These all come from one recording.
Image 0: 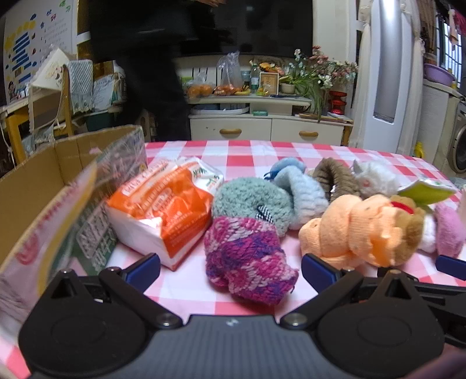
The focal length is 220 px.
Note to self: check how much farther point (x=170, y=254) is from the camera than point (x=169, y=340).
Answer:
About 13.8 cm further away.
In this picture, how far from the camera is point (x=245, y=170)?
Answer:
The depth is 37.1 cm.
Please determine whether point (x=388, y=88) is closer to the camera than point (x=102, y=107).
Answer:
Yes.
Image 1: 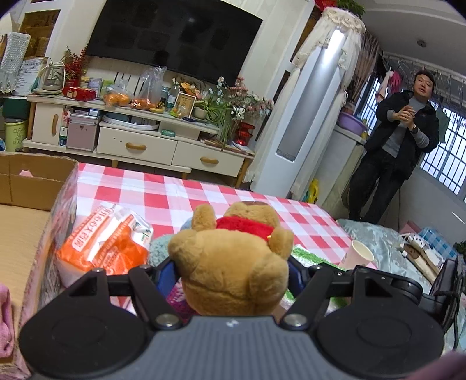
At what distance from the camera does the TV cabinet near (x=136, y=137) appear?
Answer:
It's about 115.4 cm away.
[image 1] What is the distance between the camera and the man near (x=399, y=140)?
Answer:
It's 108.3 cm away.
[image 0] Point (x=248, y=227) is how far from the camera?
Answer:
Approximately 15.9 cm.
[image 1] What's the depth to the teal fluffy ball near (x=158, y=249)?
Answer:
Looks like 24.8 cm.
